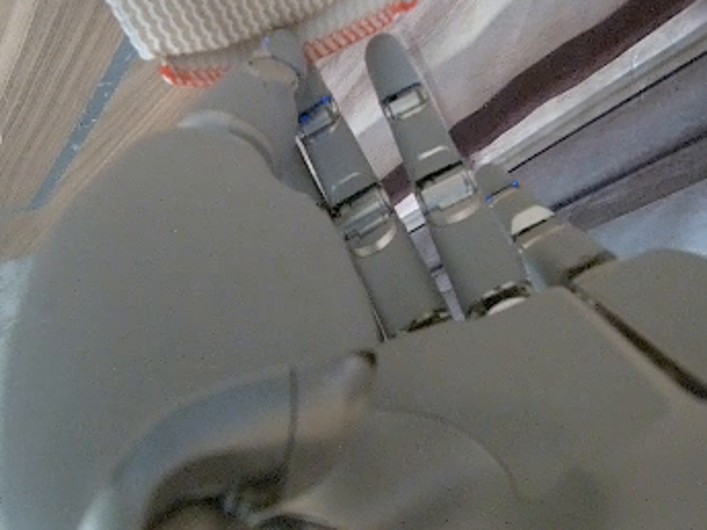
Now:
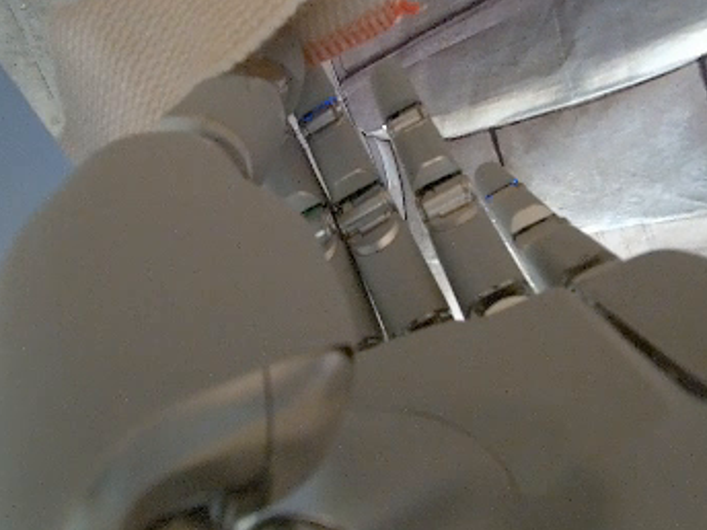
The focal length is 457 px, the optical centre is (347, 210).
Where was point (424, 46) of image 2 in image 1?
hidden
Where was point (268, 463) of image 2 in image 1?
on the gripper
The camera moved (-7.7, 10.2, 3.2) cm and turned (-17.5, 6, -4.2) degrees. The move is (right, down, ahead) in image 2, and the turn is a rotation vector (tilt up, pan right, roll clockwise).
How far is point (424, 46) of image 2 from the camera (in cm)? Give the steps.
In image 1: hidden, so can't triangulate
Depth ~ 53.9 cm
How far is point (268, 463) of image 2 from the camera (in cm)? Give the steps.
In image 1: it moves with the camera, so can't triangulate
Depth ~ 4.6 cm
